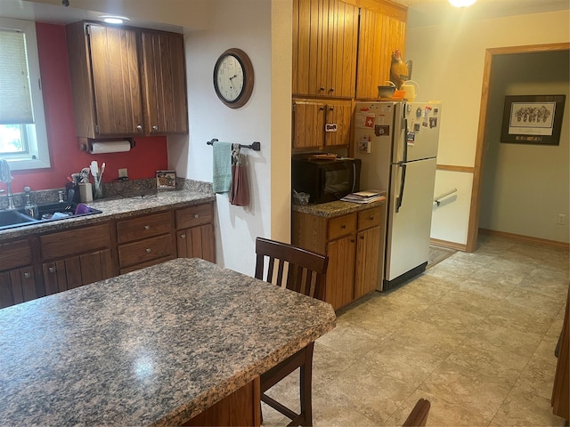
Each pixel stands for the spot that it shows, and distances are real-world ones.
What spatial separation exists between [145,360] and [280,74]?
221 centimetres

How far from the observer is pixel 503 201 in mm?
5430

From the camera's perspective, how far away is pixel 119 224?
288cm

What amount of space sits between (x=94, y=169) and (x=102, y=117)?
42cm

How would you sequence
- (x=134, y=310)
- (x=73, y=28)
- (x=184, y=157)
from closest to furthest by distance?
(x=134, y=310)
(x=73, y=28)
(x=184, y=157)

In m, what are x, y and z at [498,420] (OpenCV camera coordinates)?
(1.11, 1.08, 2.18)

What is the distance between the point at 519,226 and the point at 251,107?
4.13 metres

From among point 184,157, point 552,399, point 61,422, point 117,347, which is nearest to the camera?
point 61,422

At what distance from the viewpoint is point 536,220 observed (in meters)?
5.20

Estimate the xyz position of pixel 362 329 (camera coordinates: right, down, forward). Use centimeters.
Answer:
(57, 85, 308)

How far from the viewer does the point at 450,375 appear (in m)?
2.54

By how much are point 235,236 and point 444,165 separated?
285 centimetres

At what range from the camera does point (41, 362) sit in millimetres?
1106

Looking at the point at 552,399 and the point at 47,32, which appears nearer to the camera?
the point at 552,399

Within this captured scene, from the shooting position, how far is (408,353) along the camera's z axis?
9.11 feet

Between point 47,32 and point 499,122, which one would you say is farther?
point 499,122

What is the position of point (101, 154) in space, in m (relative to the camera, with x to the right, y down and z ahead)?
(-1.47, -0.47, 3.36)

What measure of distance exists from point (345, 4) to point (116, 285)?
9.11ft

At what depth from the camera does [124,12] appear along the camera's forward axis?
276 cm

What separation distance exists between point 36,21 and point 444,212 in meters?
4.37

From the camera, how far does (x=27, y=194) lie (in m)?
2.97

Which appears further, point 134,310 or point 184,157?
point 184,157

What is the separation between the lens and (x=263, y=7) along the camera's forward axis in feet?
8.97
